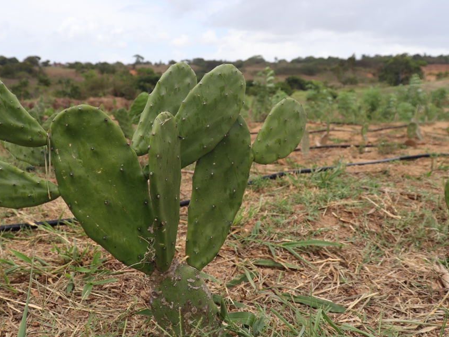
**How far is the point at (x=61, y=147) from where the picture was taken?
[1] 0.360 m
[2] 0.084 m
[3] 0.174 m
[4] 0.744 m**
[4] 0.744 m

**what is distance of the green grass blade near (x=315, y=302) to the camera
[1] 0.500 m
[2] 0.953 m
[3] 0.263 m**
[2] 0.953 m

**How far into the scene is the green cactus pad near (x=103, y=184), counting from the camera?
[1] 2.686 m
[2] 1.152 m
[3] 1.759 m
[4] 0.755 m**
[4] 0.755 m

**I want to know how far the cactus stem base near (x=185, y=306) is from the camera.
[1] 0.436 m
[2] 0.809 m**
[2] 0.809 m

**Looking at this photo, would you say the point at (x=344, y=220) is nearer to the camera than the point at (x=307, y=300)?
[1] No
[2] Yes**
[1] No

